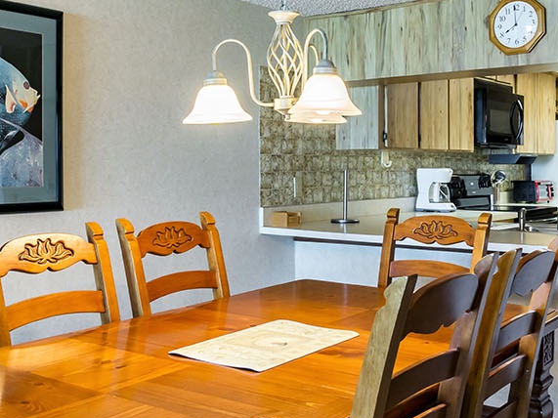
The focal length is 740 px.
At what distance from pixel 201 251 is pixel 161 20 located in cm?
112

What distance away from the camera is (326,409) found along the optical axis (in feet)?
4.64

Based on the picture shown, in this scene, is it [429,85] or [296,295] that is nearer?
[296,295]

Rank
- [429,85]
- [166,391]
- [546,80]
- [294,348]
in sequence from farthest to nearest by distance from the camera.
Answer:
[546,80], [429,85], [294,348], [166,391]

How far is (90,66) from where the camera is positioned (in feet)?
10.4

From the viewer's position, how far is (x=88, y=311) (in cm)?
220

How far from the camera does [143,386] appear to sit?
1.61 m

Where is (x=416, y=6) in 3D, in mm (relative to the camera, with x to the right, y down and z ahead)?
(712, -1045, 3712)

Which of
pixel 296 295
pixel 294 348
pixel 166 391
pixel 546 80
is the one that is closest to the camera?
pixel 166 391

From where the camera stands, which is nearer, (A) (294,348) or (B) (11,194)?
(A) (294,348)

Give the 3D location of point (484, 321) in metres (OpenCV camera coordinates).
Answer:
(0.41, 0.22, 1.47)

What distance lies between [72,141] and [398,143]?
7.31 ft

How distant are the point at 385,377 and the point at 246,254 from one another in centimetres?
281

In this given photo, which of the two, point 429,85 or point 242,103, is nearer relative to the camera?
point 242,103

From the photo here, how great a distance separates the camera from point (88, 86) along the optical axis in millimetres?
3153

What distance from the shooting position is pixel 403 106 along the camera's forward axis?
4669mm

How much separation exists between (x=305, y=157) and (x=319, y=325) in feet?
7.51

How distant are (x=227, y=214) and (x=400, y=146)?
55.1 inches

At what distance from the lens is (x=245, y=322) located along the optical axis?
7.22 ft

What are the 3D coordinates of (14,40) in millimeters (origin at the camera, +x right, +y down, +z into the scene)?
(-1004, -647, 2862)

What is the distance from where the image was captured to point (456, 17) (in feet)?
11.6

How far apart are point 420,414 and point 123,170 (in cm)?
221

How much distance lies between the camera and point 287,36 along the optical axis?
2254mm
